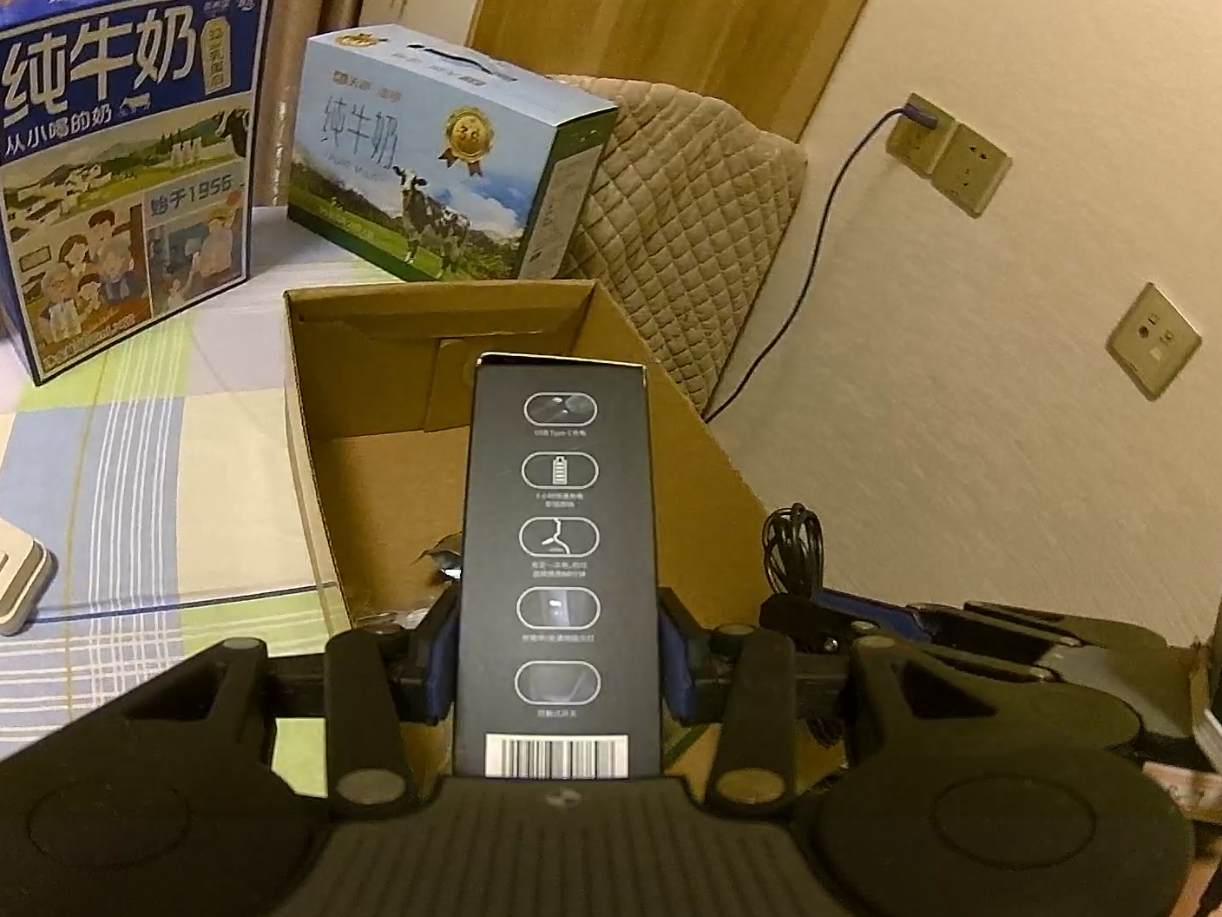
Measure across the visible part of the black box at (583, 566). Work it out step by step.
Physical span: about 4.0 cm
Endpoints: (463, 566), (655, 566)
Span in pixels = 655 - 463 = 192 px
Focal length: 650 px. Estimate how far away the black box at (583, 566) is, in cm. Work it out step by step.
Depth = focal length * physical span / span in pixels = 650 * 4.0 / 192 = 13.5 cm
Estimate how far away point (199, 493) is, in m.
0.380
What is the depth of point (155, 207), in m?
0.395
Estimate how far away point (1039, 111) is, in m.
0.502
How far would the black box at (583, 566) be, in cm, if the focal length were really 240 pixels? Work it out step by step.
Depth = focal length * physical span / span in pixels = 240 * 4.0 / 192 = 5.0 cm
